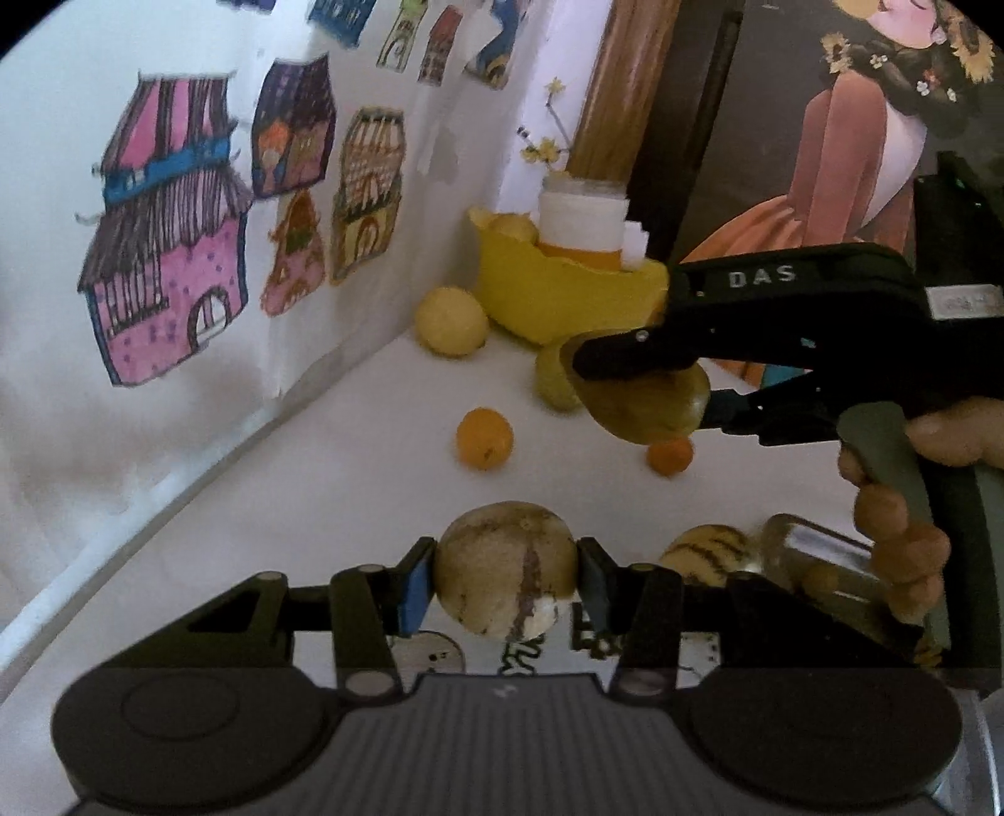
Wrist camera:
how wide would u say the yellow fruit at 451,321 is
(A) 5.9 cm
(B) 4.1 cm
A
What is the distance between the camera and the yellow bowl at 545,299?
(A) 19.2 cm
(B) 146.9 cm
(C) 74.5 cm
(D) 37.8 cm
D
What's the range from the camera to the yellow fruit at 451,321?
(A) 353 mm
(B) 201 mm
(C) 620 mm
A
